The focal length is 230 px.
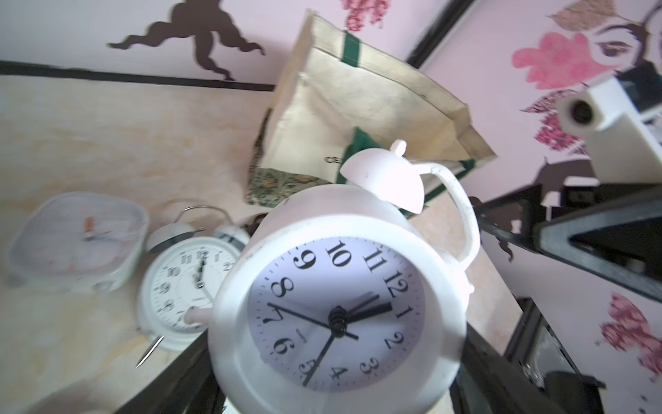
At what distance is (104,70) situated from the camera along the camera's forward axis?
382 mm

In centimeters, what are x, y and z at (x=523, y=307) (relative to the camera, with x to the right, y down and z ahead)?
(52.5, 28.4, 63.9)

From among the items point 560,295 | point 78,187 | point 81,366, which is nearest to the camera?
point 81,366

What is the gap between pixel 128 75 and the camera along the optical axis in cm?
39.2

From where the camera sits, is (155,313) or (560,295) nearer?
(155,313)

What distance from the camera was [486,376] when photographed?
61mm

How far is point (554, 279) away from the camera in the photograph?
608mm

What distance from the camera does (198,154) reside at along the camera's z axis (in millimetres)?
373

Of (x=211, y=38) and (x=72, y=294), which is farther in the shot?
(x=211, y=38)

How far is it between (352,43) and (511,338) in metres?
0.685

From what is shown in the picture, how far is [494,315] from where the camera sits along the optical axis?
55.4cm

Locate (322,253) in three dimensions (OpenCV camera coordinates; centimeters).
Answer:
(-0.3, 1.6, 7.3)

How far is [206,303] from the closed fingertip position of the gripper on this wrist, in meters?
0.218

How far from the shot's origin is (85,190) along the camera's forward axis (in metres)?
0.281

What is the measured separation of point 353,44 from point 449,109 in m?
0.212

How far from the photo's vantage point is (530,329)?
0.582m

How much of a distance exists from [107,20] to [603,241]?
606 mm

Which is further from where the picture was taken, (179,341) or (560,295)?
(560,295)

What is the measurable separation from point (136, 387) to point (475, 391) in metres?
0.315

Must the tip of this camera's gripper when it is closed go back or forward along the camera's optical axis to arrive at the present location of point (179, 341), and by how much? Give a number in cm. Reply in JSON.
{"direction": "forward", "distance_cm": 13.2}

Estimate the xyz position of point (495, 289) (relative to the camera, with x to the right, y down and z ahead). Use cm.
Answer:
(42.4, 22.3, 60.4)

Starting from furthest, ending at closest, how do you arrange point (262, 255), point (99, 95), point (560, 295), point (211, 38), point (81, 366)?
point (560, 295)
point (211, 38)
point (99, 95)
point (81, 366)
point (262, 255)

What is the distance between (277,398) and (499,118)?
30.96 inches

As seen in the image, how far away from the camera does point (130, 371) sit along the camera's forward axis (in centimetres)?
23.3

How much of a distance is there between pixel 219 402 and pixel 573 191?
31.5cm

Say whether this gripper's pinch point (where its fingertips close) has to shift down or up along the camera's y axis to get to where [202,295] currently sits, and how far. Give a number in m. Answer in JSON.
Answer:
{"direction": "down", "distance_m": 0.050}

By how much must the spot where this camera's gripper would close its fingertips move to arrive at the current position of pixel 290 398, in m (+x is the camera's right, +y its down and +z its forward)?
(-0.015, 0.012, -0.019)
